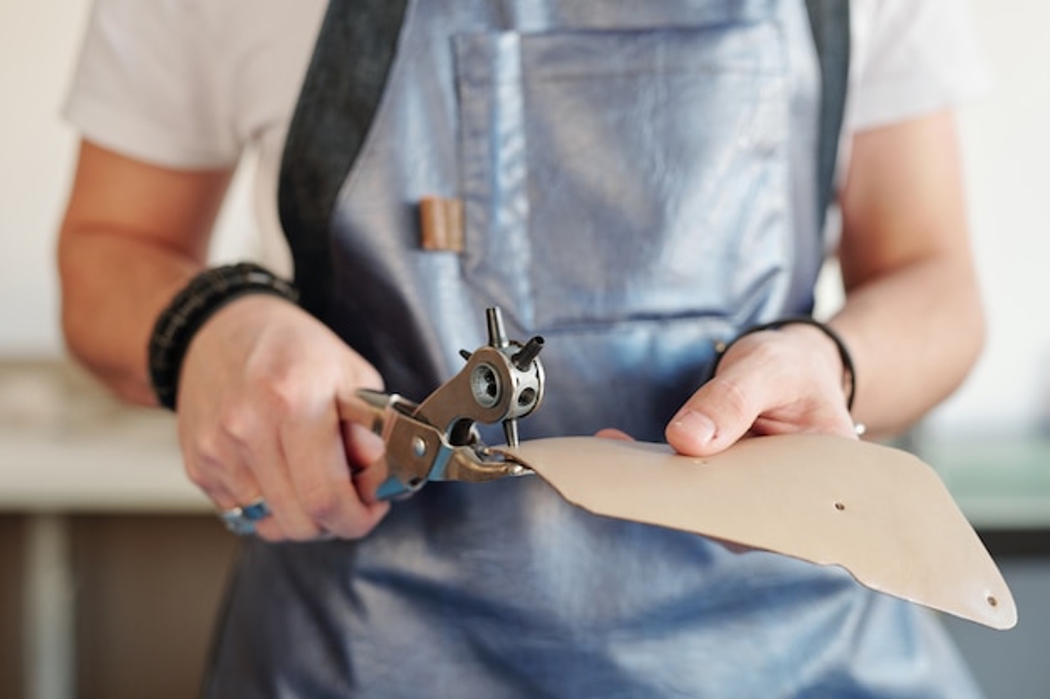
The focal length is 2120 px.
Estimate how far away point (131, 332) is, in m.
1.133
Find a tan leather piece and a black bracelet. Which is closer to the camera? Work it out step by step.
Tan leather piece: at (794, 510), depth ≈ 85.6 cm
Black bracelet: at (197, 315), depth ≈ 106.0 cm
Comparison: 85.6 < 106.0
Closer to the camera: tan leather piece
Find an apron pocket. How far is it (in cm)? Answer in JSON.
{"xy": [624, 173], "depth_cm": 107.5}
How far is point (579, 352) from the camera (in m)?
1.069
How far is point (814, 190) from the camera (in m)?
1.137
